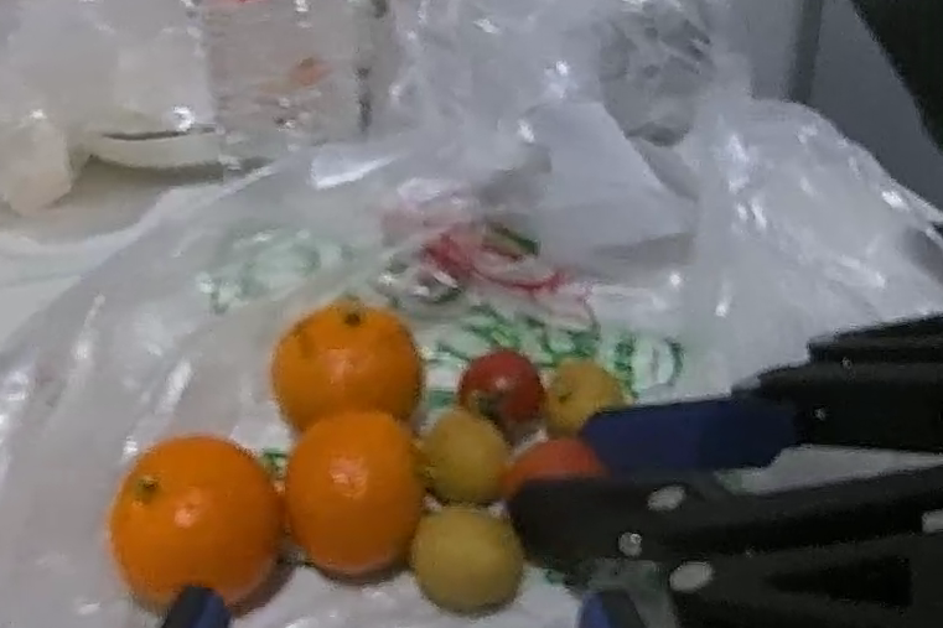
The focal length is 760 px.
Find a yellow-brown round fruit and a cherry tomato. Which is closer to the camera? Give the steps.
Yellow-brown round fruit: at (469, 564), depth: about 17.4 cm
Cherry tomato: at (503, 384), depth: about 21.4 cm
Comparison: 17.4 < 21.4
Answer: yellow-brown round fruit
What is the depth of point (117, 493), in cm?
17.9
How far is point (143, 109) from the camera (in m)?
0.339
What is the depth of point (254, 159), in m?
0.305
